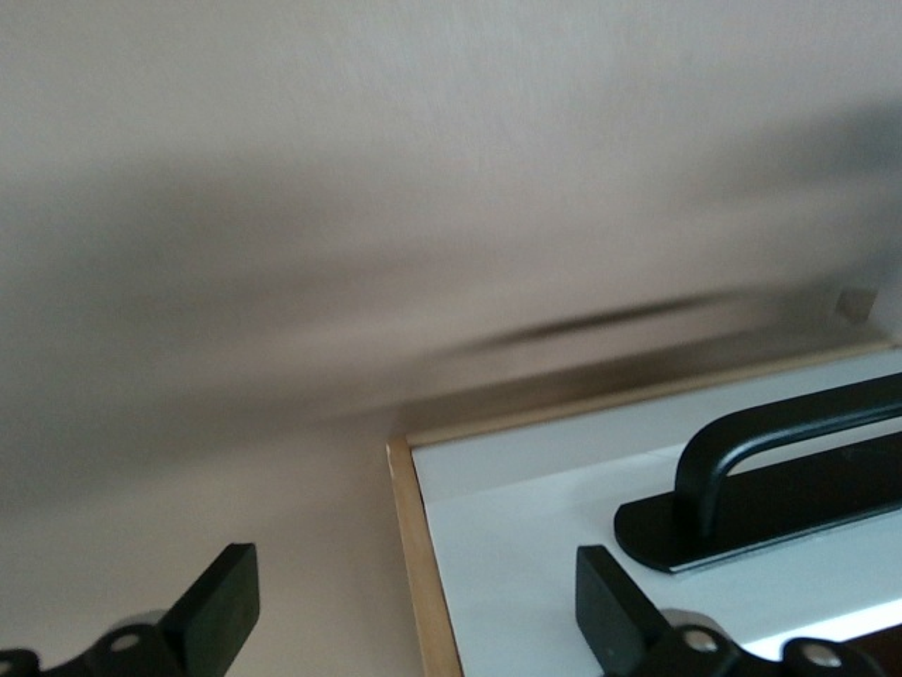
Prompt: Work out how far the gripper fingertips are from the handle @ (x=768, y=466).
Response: 17.4 centimetres.

